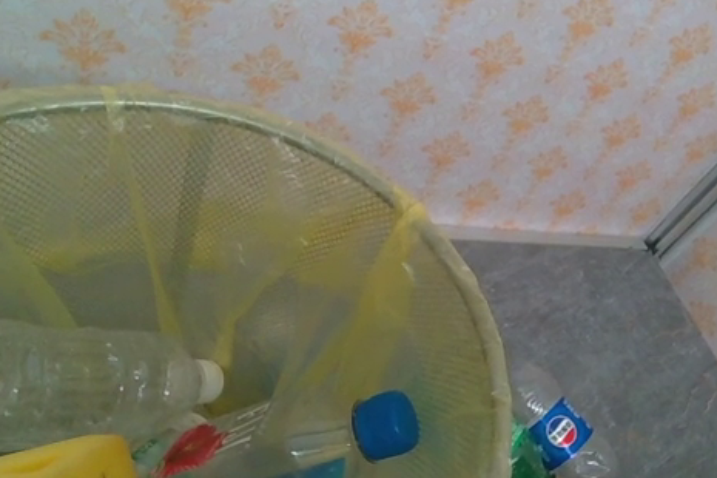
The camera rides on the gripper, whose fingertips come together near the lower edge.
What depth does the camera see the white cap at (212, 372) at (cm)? 41.1
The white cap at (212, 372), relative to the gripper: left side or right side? left
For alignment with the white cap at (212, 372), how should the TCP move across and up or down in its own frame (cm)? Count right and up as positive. (-14.5, -18.9)
